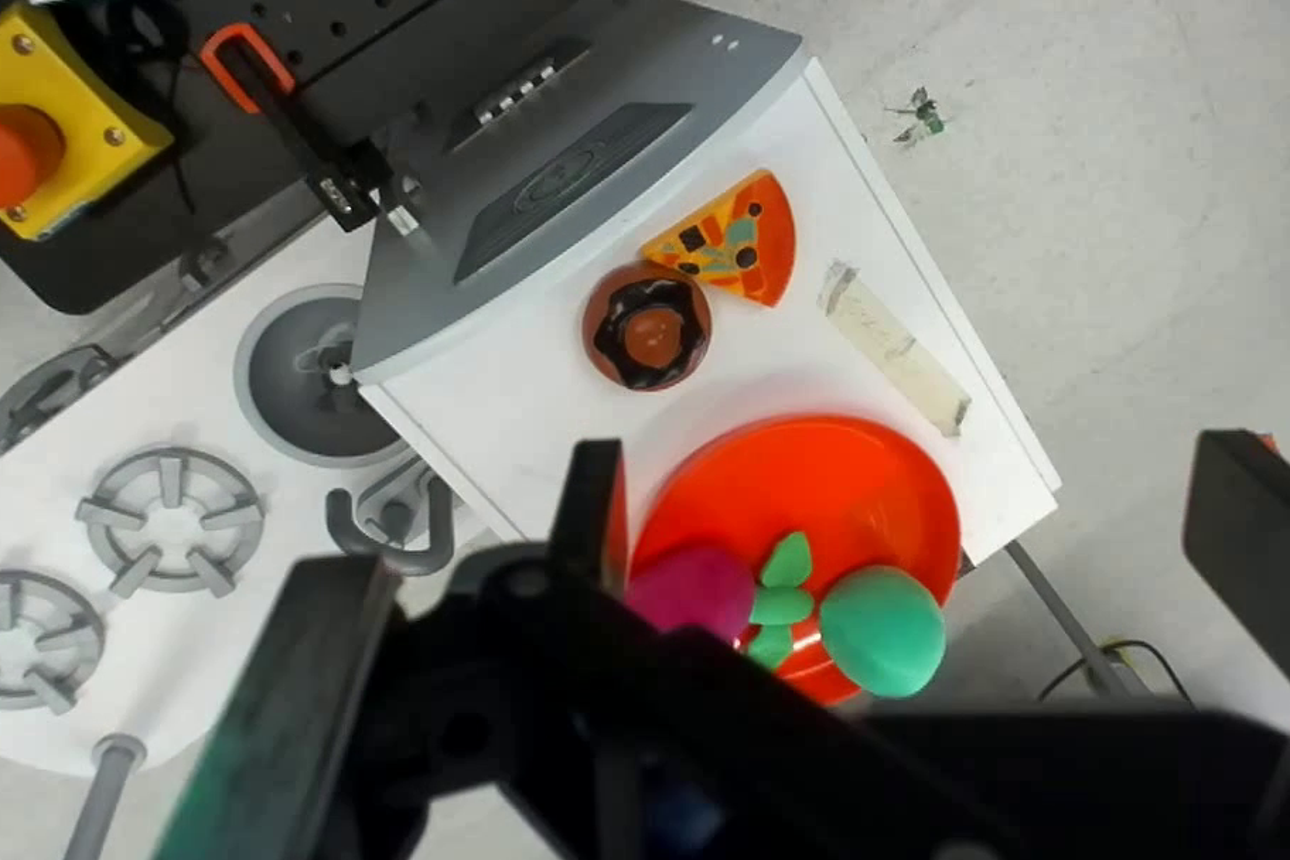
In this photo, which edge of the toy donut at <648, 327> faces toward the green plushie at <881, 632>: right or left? right
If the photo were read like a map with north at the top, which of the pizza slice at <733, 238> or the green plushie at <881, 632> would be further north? the pizza slice
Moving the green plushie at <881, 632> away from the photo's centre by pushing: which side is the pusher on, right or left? left
